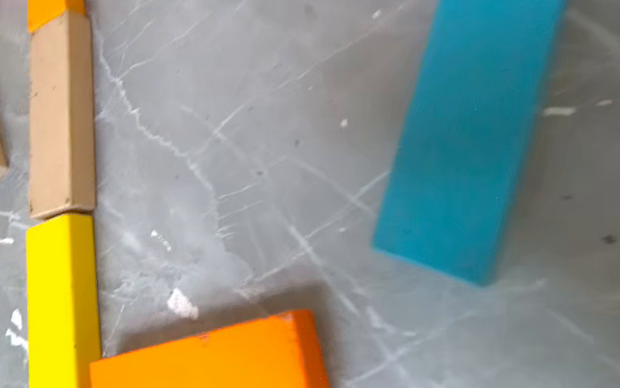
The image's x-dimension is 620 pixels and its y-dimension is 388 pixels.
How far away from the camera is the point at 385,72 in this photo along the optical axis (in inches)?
6.90

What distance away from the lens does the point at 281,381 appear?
0.158 meters

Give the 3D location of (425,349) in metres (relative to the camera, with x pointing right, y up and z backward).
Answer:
(0.030, -0.040, -0.159)

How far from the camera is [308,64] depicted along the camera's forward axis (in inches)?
7.32

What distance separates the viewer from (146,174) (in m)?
0.208

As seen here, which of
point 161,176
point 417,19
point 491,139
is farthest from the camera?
point 161,176

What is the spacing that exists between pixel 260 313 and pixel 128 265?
0.210 feet

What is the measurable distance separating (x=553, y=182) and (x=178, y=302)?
125mm

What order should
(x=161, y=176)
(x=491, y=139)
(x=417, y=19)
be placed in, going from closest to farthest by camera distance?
(x=491, y=139), (x=417, y=19), (x=161, y=176)

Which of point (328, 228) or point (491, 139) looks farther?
point (328, 228)

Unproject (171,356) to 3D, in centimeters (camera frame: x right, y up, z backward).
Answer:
(-4.8, -5.2, -17.5)

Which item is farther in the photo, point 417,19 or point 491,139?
point 417,19

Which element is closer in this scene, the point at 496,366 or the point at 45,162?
the point at 496,366

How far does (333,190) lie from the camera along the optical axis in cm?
17.6

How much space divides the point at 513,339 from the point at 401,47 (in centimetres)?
8.5

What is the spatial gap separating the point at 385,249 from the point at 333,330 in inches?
1.35

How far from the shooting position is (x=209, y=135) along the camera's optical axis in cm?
19.8

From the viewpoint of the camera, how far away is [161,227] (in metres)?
0.202

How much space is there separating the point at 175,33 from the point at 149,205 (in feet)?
0.228

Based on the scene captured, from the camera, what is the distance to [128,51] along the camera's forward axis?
223 mm

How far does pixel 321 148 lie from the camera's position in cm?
17.9

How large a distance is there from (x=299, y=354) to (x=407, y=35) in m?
0.098

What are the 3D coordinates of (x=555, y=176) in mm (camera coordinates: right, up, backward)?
(61, 5, -153)
